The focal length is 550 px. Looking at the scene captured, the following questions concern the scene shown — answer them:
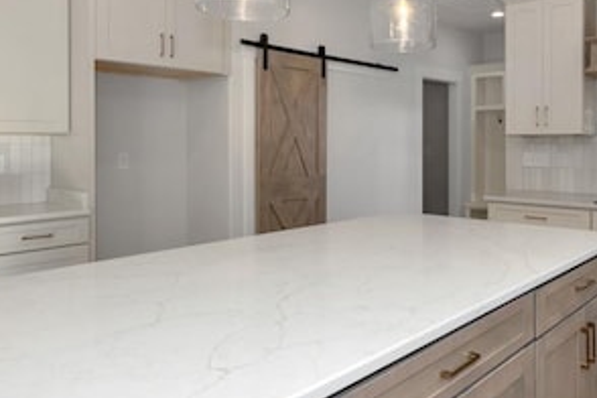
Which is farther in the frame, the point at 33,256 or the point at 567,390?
the point at 33,256

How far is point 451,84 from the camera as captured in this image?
611 cm

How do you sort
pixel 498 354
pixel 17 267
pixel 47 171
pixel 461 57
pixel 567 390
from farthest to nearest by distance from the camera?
pixel 461 57 > pixel 47 171 > pixel 17 267 > pixel 567 390 > pixel 498 354

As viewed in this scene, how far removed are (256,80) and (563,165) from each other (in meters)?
2.44

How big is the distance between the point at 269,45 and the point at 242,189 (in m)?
1.12

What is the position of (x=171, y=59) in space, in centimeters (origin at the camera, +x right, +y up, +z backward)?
(-80, 93, -370)

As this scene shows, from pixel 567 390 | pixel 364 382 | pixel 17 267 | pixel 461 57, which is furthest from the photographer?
pixel 461 57

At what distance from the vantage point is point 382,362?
1.04 meters

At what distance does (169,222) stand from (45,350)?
11.0ft

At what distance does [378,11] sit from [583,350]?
1603 millimetres

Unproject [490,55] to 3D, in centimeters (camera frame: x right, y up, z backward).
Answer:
(237, 176, -636)

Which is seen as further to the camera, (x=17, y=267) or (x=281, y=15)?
(x=17, y=267)

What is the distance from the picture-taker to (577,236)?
2.11 metres

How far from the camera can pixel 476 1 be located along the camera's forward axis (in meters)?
4.84

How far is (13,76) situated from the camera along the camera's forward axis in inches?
131

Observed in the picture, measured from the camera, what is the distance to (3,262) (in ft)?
10.4

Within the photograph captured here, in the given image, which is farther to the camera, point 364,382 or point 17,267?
point 17,267

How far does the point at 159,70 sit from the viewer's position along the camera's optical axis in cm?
384

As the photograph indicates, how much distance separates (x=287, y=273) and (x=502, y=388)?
670 millimetres

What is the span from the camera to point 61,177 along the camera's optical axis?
3.75 metres

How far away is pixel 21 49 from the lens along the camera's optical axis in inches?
132

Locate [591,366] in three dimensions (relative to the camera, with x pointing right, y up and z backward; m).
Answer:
(1.10, -0.62, -1.98)

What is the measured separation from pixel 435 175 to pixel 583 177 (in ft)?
8.92
